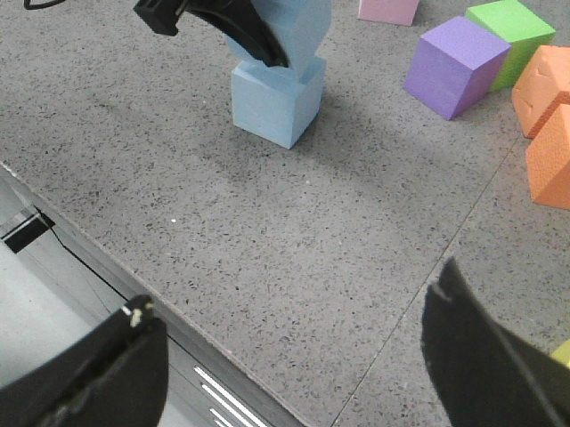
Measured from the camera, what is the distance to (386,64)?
1.543 ft

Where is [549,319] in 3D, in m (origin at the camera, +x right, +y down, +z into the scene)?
(0.189, 0.082, 0.312)

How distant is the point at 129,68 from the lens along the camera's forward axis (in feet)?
1.45

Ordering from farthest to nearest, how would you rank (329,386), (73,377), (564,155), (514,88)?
(514,88) > (564,155) > (329,386) > (73,377)

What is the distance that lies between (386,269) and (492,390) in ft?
0.82

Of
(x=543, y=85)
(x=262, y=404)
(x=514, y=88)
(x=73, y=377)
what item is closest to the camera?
(x=73, y=377)

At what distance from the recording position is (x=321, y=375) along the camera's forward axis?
0.918ft

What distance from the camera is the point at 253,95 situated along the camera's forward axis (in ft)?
1.20

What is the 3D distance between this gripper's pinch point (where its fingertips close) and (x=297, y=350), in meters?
0.18

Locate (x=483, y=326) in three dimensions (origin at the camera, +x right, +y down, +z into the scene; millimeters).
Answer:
(41, 25, 90)

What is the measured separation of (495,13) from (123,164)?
1.238 feet

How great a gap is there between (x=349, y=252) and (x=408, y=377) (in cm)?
9.5

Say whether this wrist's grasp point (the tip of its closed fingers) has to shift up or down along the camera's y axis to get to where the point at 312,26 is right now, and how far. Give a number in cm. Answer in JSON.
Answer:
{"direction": "up", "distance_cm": 15.9}

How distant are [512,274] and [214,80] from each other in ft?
1.04

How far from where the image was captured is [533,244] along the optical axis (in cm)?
34.8

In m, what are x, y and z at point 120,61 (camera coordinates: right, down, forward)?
(-0.163, -0.143, 0.447)

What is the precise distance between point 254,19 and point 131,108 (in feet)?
0.58

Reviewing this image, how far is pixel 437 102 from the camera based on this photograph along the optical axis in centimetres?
42.3

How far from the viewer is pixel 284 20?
29.1 cm

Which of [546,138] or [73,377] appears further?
[546,138]

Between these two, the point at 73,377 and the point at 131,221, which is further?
the point at 131,221

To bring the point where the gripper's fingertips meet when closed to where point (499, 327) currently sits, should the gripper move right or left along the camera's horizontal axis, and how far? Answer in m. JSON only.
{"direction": "right", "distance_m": 0.041}

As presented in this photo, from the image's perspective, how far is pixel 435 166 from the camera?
38.9 cm

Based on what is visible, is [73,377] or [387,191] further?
[387,191]

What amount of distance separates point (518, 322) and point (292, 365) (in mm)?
162

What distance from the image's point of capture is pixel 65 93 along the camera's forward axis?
414mm

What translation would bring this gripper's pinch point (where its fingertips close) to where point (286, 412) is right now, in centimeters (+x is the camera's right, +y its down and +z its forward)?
(0.0, 9.7, 15.6)
